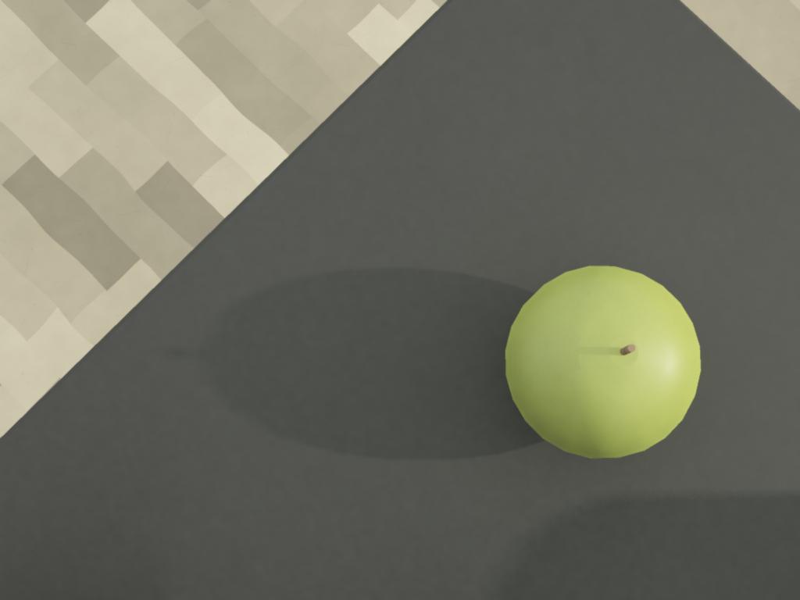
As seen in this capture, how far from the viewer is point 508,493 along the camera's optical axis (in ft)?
1.47

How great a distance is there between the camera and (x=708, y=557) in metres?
0.45

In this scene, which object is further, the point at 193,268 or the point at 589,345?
the point at 193,268

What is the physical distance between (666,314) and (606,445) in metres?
0.05

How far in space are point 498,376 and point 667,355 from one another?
0.07 metres

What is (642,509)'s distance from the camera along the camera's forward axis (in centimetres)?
45.1

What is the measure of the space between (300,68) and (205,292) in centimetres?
87.0

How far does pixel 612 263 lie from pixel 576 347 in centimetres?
7.5

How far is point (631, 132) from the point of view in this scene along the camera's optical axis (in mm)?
473

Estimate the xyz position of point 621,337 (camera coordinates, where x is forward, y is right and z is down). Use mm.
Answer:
(398, 71, 12)

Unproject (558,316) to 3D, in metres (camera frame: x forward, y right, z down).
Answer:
(0.405, 0.052, 0.005)

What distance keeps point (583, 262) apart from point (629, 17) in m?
0.10

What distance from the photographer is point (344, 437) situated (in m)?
0.45

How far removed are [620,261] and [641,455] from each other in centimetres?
7.2

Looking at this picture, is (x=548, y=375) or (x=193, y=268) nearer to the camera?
(x=548, y=375)

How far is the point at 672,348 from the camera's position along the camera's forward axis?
1.320 feet

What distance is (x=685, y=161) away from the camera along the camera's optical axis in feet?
1.55

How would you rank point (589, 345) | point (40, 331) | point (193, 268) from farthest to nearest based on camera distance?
point (40, 331), point (193, 268), point (589, 345)

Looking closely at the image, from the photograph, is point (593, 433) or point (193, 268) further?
point (193, 268)

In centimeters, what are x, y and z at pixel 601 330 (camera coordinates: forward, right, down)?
(39.9, 6.5, 1.0)

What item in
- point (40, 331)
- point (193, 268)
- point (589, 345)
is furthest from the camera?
point (40, 331)

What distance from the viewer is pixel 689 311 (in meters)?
0.46

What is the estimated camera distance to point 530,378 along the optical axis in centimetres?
40.9
